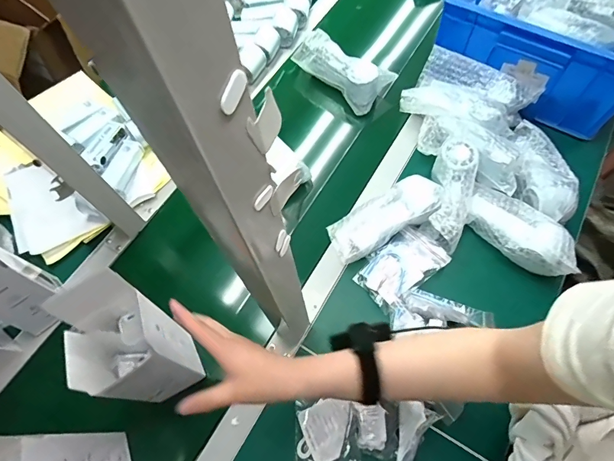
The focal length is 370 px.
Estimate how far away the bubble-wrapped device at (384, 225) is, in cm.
59.3
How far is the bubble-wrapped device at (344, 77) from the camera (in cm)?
75.2
